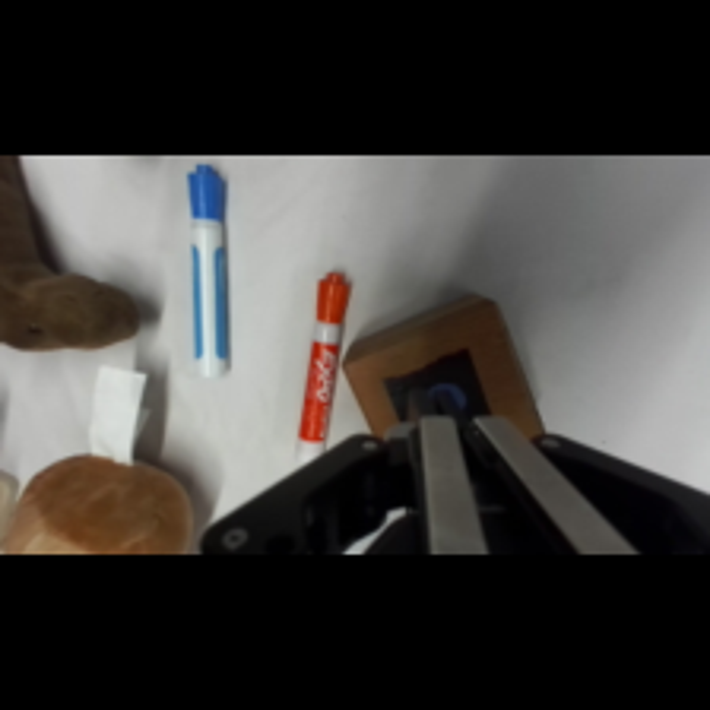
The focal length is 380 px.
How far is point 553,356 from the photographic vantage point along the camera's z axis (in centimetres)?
22.9

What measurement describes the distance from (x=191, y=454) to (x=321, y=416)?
0.334 ft

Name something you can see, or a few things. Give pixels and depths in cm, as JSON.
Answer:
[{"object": "red marker", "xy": [321, 362], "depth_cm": 22.7}, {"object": "block", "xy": [451, 362], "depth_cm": 19.7}]

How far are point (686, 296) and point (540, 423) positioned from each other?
0.372 ft

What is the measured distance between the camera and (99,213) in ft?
0.76

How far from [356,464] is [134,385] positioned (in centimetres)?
18.2

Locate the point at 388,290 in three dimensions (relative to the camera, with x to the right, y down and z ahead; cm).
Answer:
(1.9, -4.2, 22.8)

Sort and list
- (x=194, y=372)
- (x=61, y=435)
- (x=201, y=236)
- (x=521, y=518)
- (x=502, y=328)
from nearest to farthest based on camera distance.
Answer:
(x=521, y=518) → (x=502, y=328) → (x=201, y=236) → (x=194, y=372) → (x=61, y=435)

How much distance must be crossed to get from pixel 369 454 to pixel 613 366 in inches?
7.59

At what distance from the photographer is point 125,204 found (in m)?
0.23

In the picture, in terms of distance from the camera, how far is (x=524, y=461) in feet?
0.31

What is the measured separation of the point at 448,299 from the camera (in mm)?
227

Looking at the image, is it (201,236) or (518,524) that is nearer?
(518,524)

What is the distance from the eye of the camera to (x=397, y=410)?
20.6 centimetres

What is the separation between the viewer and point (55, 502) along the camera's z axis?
0.676 ft

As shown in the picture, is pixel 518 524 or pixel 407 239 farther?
pixel 407 239

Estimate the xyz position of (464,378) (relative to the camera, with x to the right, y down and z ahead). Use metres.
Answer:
(0.056, 0.010, 0.198)

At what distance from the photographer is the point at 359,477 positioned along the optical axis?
4.13 inches
